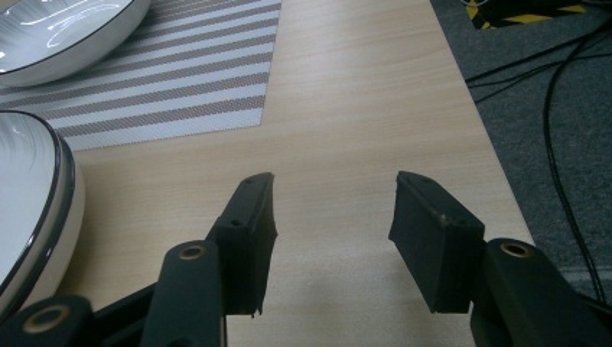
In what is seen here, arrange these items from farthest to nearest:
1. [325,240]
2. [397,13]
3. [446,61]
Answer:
[397,13], [446,61], [325,240]

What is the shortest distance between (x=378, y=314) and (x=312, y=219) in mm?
49

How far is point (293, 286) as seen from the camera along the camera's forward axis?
5.13 inches

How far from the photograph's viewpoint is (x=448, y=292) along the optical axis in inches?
2.89

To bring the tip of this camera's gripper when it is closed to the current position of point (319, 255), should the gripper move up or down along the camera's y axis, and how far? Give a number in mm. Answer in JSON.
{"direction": "down", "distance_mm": 27}

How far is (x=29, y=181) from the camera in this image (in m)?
0.18

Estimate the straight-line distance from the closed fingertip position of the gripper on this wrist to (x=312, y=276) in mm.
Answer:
40

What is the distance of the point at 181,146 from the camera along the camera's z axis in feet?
0.64

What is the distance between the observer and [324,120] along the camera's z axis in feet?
0.58

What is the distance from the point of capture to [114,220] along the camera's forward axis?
0.17 m

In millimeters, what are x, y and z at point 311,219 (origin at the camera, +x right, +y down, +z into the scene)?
(3, 21, 146)

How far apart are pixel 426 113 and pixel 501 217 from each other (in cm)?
6.5

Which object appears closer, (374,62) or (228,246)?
(228,246)

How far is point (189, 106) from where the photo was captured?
215mm

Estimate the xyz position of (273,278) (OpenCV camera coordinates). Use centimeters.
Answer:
(-1.3, 4.4, 13.4)

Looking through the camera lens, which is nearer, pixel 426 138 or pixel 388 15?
pixel 426 138

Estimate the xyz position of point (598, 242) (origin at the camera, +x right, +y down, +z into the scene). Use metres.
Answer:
(0.672, 0.154, 0.712)

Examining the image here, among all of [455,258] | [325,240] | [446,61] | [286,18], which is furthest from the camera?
[286,18]

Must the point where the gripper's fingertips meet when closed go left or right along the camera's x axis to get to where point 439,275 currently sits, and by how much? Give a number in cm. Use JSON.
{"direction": "right", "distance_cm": 2.2}

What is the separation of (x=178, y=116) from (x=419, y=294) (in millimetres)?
180

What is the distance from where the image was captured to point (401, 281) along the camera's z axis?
122 mm

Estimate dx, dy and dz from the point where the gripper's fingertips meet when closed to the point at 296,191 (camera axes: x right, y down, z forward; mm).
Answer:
(-13, 0, 44)

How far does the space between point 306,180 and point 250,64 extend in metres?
0.11

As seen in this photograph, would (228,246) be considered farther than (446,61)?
No

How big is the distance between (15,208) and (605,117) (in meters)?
1.24

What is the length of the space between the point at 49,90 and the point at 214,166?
0.691ft

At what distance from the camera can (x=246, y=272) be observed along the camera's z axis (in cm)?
7.3
